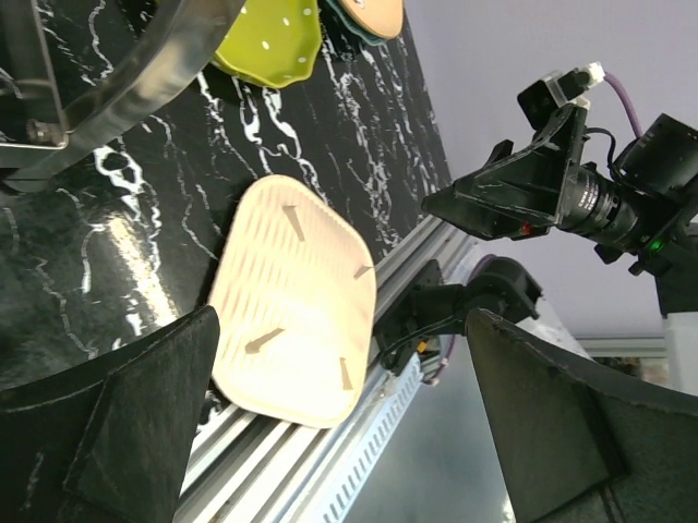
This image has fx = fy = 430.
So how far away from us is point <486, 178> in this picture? That's 0.327 m.
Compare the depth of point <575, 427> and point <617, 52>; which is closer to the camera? Point <575, 427> is the nearer one.
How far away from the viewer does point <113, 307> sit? I'd say 0.249 m.
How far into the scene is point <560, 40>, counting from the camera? 0.615 m, roughly.
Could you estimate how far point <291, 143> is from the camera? I'd estimate 0.400 m.
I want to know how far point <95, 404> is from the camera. Close to 0.077 m.
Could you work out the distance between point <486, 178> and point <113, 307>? Straight line: 0.273 m.
